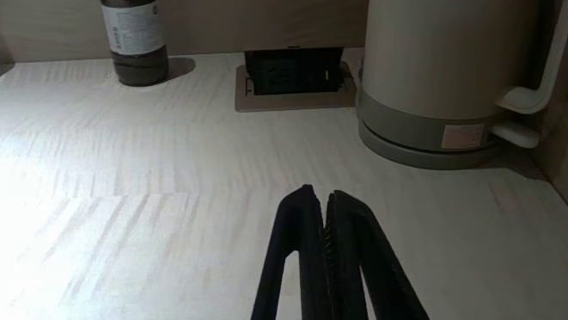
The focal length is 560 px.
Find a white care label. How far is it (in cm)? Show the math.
Pixel: (134, 29)
Edges: (107, 32), (160, 24)
Apparent size = √((160 − 107)² + (32 − 24)²) = 54 px
Actual size ≈ 6.0 cm
Distance = focal length × actual size ÷ apparent size = 560 × 6.0 ÷ 54 = 62.2 cm
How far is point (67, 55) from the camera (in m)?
0.723
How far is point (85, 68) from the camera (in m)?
0.703
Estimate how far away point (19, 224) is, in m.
0.448
